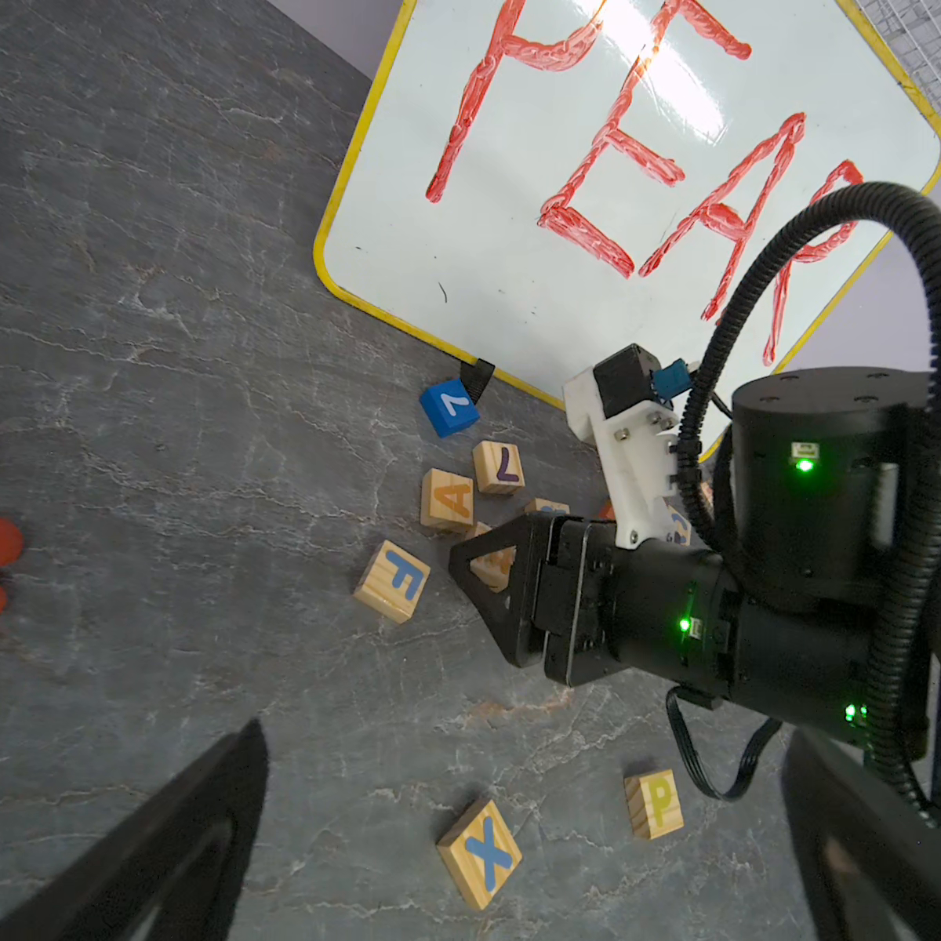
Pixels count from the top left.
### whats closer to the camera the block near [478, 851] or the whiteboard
the block

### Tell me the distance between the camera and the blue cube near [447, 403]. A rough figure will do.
36 centimeters

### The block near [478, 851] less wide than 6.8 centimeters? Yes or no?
yes

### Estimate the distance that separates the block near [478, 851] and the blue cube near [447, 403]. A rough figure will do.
24 centimeters

